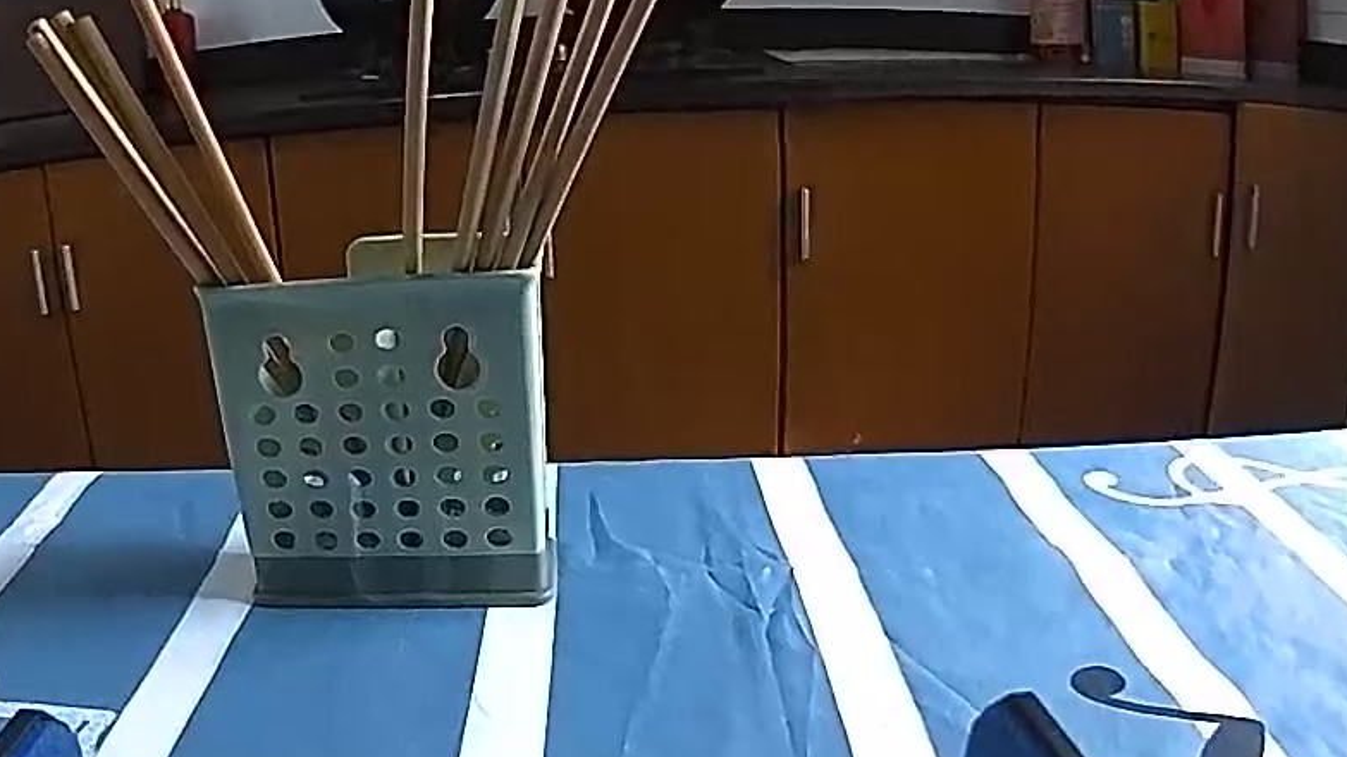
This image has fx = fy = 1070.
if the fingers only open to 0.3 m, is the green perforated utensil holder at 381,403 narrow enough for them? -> Yep.
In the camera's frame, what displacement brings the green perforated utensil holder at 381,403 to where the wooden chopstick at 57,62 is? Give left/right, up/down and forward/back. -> Left 0.106 m, up 0.118 m and back 0.080 m.
